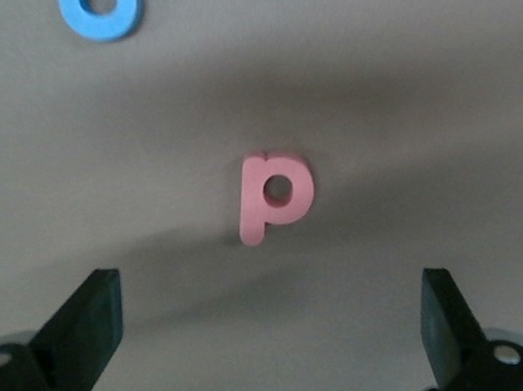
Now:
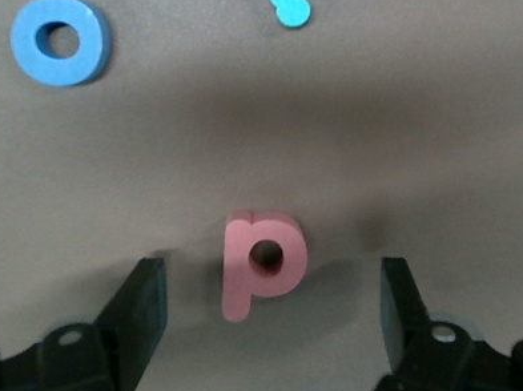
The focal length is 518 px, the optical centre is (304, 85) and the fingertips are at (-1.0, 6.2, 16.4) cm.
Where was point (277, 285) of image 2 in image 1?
[287, 214]
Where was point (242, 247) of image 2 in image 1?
[257, 180]
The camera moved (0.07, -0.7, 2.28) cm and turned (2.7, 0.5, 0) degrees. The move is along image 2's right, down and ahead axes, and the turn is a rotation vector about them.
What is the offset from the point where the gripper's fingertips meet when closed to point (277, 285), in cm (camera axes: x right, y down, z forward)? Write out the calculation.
Same point in image 1: (287, 214)
Lens distortion: small
Corrected for the turn = (287, 214) rotated by (-2.7, -0.5, 0) degrees = (282, 240)
Disparity in y = 240 - 285 = -45 px
Pixels from centre = 240 - 85 = 155 px
Depth = (focal length × move down - pixels from centre × move ahead) / disparity = (518 × (-0.7) - 155 × 2.28) / (-45) = (-362.6 - 353.4) / (-45) = -716 / (-45) = 15.9 cm
Right of the camera = (x - centre x) × depth / focal length = (277 - 304) × 15.9 / 518 = -0.8 cm
Down from the camera = (y - centre y) × depth / focal length = (285 - 85) × 15.9 / 518 = 6.1 cm
Offset = (right, down, depth) - fingertips = (-0.8, 6.1, 15.9) - (-1.0, 6.2, 16.4) = (0.2, -0.1, -0.5) cm
Between the fingers? yes
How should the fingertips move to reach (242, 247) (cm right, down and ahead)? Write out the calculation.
Same point in image 1: (257, 180)
Lens distortion: small
Corrected for the turn = (257, 180) rotated by (-2.7, -0.5, 0) degrees = (252, 206)
Disparity in y = 206 - 247 = -41 px
Pixels from centre = 206 - 85 = 121 px
Depth = (focal length × move down - pixels from centre × move ahead) / disparity = (518 × (-0.7) - 121 × 2.28) / (-41) = (-362.6 - 275.88) / (-41) = -638.48 / (-41) = 15.6 cm
Right of the camera = (x - centre x) × depth / focal length = (242 - 304) × 15.6 / 518 = -1.9 cm
Down from the camera = (y - centre y) × depth / focal length = (247 - 85) × 15.6 / 518 = 4.9 cm
Offset = (right, down, depth) - fingertips = (-1.9, 4.9, 15.6) - (-1.0, 6.2, 16.4) = (-0.9, -1.3, -0.8) cm
Between the fingers? maybe
